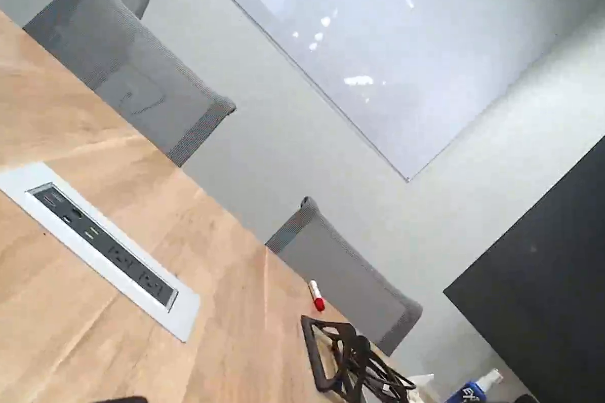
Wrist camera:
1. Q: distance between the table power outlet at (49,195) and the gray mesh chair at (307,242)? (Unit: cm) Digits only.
75.1
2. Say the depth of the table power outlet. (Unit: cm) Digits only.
50.4
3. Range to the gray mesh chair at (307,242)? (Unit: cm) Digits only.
120.3
